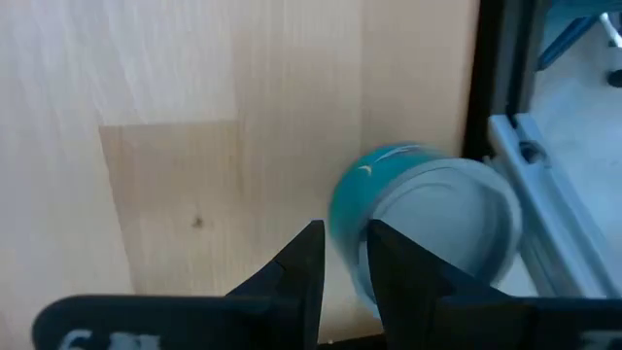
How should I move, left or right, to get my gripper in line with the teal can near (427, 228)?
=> Right.
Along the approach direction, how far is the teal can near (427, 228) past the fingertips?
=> 0.4 inches.
